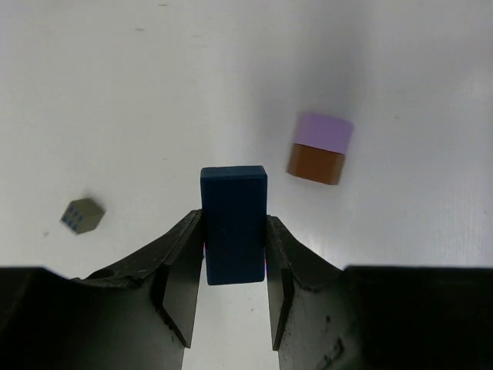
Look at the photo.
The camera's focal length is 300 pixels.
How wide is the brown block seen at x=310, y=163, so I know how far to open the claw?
approximately 2.9 cm
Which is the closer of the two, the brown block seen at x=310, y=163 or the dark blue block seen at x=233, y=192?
the dark blue block
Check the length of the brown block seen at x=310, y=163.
approximately 4.9 cm
